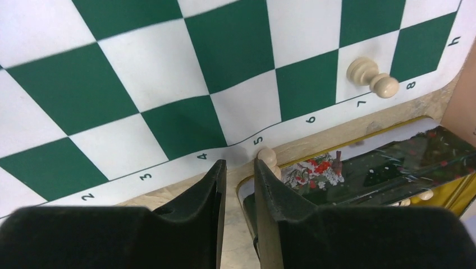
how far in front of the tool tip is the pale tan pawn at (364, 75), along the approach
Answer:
Something like 29 millimeters.
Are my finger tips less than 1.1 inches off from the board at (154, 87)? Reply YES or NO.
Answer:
NO
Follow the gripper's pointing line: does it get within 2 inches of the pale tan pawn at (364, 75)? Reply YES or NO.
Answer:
NO
